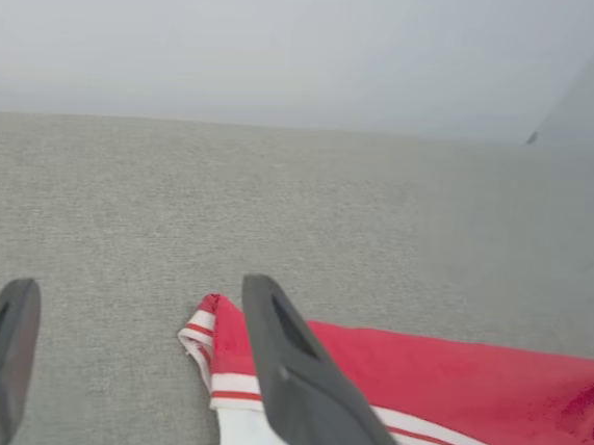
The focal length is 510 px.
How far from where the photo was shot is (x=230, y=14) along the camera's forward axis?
559 mm

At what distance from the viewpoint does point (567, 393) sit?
1.121 ft

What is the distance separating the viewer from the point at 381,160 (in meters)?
0.504

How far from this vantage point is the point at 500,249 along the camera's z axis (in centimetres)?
45.3

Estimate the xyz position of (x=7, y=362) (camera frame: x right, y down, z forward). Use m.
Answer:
(-0.045, 0.023, 0.073)

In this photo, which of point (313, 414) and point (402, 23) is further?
point (402, 23)

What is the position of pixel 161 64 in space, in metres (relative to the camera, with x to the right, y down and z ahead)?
(-0.151, -0.181, 0.567)

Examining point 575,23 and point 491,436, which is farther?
point 575,23

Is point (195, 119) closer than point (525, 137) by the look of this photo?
Yes

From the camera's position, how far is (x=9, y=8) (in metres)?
0.456

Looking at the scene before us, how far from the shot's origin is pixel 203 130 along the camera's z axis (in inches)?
18.36

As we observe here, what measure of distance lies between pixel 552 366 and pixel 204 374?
0.214 m

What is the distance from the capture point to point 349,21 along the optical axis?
24.57 inches

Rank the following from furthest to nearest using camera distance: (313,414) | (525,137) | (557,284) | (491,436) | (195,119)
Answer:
1. (525,137)
2. (195,119)
3. (557,284)
4. (491,436)
5. (313,414)

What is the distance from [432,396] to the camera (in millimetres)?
308

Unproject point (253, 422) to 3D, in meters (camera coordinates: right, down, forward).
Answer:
(-0.022, 0.100, 0.261)

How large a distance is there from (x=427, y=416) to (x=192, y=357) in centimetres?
12.7

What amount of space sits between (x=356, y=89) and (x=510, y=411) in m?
0.469

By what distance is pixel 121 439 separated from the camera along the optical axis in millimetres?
240

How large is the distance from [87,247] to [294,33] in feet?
1.319

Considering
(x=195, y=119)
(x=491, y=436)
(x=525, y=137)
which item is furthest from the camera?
(x=525, y=137)

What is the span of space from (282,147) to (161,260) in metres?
0.192

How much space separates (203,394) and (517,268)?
275 mm
